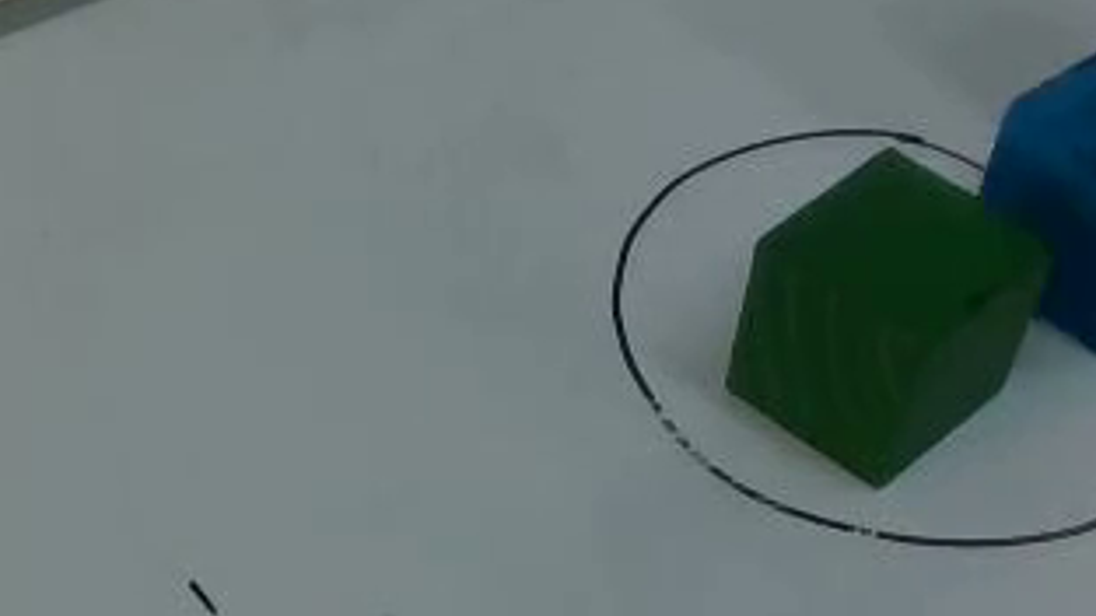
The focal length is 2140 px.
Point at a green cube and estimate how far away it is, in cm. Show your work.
Pixel: (891, 295)
Opposite edges: (798, 438), (964, 190)
Size in pixels = √((964 − 798)² + (438 − 190)²) = 298 px
Actual size ≈ 6.8 cm
Distance = focal length × actual size / size in pixels = 2140 × 6.8 / 298 = 48.8 cm
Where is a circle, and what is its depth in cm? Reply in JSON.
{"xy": [1087, 435], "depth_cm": 52.6}
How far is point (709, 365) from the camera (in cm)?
54.4
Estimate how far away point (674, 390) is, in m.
0.539
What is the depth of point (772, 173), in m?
0.592
